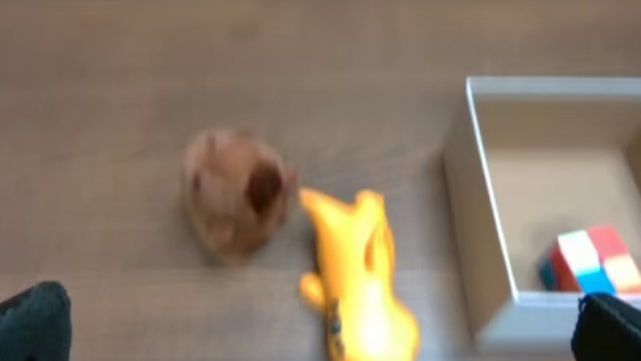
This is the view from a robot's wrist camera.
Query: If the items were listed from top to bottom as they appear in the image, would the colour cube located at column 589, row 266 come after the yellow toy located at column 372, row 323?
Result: no
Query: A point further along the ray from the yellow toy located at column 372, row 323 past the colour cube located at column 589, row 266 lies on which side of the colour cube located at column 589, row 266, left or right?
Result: right
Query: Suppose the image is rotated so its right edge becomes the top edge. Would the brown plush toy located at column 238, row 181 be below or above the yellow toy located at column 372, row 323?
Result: below
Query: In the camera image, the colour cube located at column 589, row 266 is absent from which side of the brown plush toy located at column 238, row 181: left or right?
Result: left
